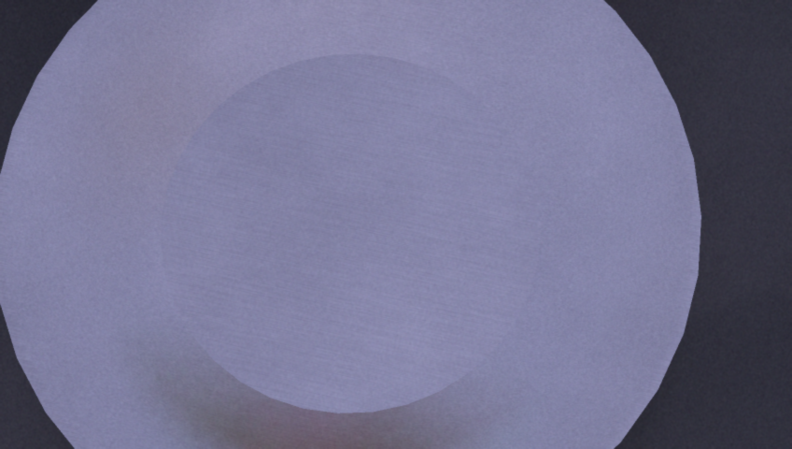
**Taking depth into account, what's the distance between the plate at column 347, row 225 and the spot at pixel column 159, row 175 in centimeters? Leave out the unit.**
6.0

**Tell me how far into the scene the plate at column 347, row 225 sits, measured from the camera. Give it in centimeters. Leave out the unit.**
34.9

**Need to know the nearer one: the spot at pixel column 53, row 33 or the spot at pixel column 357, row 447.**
spot at pixel column 357, row 447

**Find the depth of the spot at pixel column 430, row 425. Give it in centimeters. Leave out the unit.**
32.6

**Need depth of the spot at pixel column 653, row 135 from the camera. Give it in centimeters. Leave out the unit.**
34.0

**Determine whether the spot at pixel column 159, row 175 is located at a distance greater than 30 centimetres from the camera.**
yes

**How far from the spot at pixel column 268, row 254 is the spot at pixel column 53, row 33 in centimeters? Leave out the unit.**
10.5

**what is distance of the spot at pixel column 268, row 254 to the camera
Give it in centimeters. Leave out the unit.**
34.6

